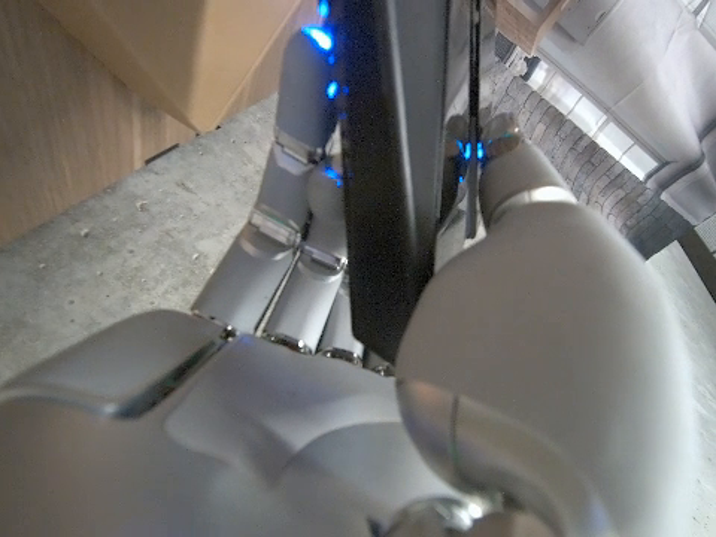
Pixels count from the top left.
### Estimate, in the real 3D scene, the distance from pixel <552, 123> to pixel <677, 240>. Answer in a sentence.
Measured point to point, pixel <552, 123> and pixel <677, 240> are 1325 millimeters apart.

### Judging from the image, how far is pixel <663, 32> from pixel <616, 200>? Answer in a sentence.
Pixel <663, 32> and pixel <616, 200> are 291 millimeters apart.

### what's the real distance pixel <208, 227> to pixel <164, 242>
Answer in a sentence.
distance from pixel <208, 227> to pixel <164, 242> is roughly 41 millimeters

### Pick the farther one: pixel <208, 227> or pixel <552, 123>. Answer in a sentence.
Depth comparison of pixel <208, 227> and pixel <552, 123>: the farther is pixel <552, 123>.

### How far back is pixel <677, 240> relative to pixel <569, 24>, as seen by the camera? Answer in a sentence.
The front-to-back separation from pixel <569, 24> back to pixel <677, 240> is 822 millimeters.

### Compute the depth of pixel <663, 32> in camera coordinates. Answer in a sentence.
The distance between the camera and pixel <663, 32> comes out to 495 millimeters.

### If I'm looking through this camera, how far away is pixel <164, 242>? Answer in a sentence.
Measured from the camera, pixel <164, 242> is 320 millimeters away.

